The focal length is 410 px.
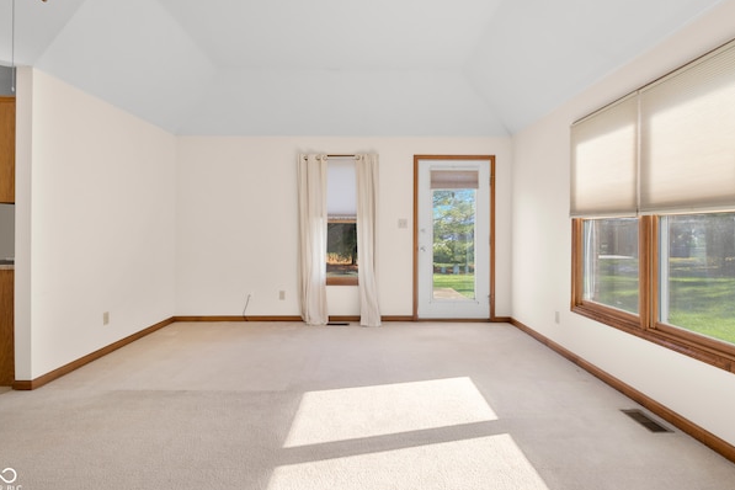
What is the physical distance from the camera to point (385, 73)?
15.6 ft

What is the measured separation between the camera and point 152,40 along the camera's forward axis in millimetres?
3672

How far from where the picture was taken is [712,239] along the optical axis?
2.50 meters

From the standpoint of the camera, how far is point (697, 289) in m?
2.62

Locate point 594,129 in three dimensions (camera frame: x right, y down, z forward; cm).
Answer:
(192, -98, 349)

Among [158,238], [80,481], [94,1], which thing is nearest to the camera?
[80,481]

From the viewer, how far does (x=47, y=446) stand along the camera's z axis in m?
2.26

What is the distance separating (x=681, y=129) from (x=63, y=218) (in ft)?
15.0

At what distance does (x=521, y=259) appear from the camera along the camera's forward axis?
516 centimetres

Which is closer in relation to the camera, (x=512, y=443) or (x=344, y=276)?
(x=512, y=443)

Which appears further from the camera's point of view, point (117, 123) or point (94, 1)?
point (117, 123)

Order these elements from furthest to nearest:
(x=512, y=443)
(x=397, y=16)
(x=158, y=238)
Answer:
(x=158, y=238)
(x=397, y=16)
(x=512, y=443)

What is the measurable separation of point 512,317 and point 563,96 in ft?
9.24

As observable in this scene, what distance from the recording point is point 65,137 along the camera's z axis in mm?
3384

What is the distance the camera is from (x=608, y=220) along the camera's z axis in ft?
11.6

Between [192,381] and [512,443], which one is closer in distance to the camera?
[512,443]

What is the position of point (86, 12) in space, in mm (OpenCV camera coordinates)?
(-2077, -1717, 2949)

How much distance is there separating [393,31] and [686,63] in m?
2.36

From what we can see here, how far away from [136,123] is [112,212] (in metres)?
1.07

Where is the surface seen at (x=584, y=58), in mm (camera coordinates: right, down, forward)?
(1754, -1512, 3316)

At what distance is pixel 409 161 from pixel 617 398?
11.6 feet

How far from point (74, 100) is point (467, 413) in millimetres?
4053

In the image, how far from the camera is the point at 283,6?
343 centimetres
